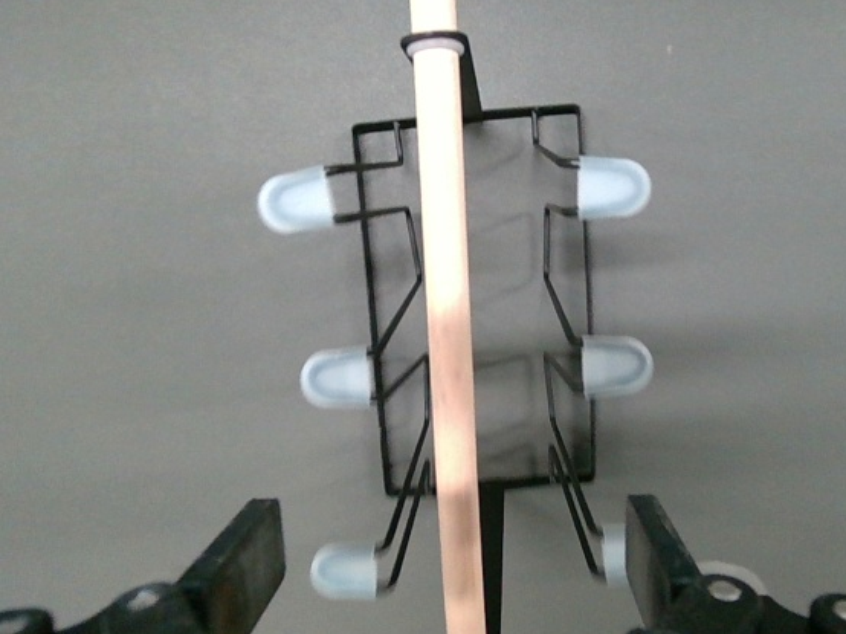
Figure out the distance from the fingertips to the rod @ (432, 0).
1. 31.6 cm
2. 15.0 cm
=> 2. 15.0 cm
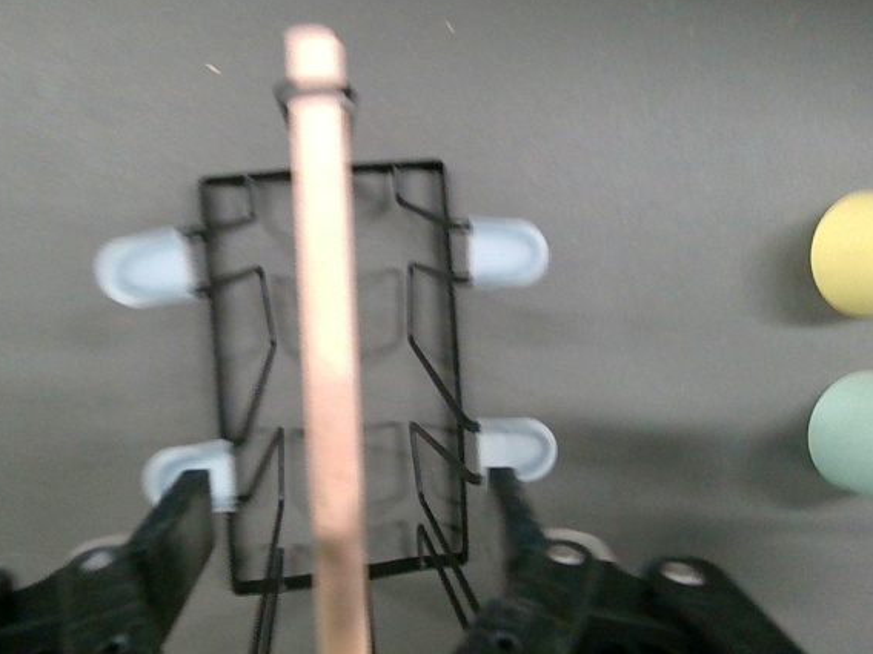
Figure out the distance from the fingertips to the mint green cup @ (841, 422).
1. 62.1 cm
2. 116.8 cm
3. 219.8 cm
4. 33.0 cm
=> 4. 33.0 cm
